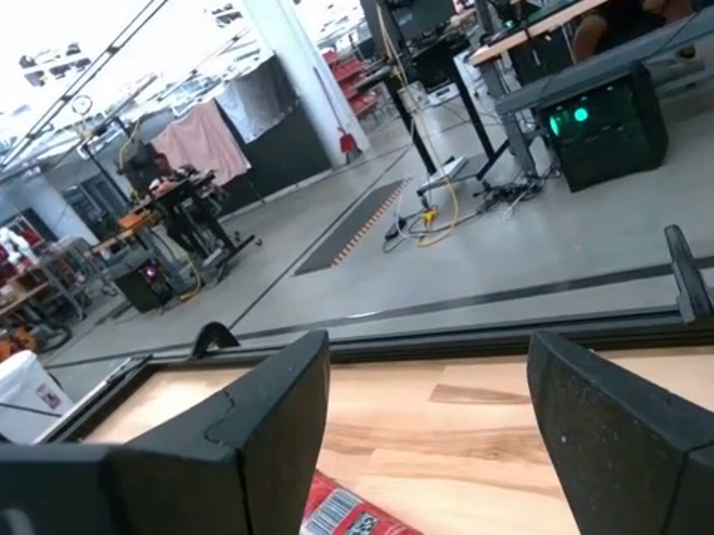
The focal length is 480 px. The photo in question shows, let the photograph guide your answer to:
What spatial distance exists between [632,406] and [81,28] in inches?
226.13

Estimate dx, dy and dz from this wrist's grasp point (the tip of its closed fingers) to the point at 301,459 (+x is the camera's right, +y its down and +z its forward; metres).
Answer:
(-0.027, 0.014, -0.024)

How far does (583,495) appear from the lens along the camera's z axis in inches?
3.05

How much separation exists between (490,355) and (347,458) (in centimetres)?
14.5

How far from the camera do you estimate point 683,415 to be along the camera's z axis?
0.205 feet

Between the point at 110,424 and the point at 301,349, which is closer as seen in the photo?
the point at 301,349

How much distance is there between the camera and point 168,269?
5040mm

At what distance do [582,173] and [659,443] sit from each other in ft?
10.352

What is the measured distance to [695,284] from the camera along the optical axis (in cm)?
29.9

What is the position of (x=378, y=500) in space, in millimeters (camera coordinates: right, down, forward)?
(15, 162, 329)

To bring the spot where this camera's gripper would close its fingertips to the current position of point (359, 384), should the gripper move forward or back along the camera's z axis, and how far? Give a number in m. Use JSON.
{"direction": "forward", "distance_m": 0.358}

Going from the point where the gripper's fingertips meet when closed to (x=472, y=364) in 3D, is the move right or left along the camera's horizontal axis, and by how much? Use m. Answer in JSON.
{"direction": "right", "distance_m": 0.082}

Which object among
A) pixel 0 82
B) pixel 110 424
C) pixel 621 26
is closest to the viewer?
pixel 110 424

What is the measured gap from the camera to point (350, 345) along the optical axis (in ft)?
1.673

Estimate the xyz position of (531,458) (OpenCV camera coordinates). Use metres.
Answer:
(0.112, 0.122, 0.295)

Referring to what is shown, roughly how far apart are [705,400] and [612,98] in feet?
9.125

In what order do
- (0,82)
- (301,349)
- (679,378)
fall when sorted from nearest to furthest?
1. (301,349)
2. (679,378)
3. (0,82)

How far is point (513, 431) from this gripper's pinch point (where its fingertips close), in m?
0.249

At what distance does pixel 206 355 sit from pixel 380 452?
1.408 feet

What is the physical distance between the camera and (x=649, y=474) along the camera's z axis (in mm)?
60

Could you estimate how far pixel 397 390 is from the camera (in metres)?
0.427

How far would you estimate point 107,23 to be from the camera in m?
4.673

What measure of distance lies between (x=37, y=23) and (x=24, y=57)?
1.103 ft

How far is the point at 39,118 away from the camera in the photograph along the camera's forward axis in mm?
4730

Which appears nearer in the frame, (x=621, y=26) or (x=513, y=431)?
(x=513, y=431)

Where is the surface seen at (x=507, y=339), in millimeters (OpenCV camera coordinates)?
(125, 59, 384)
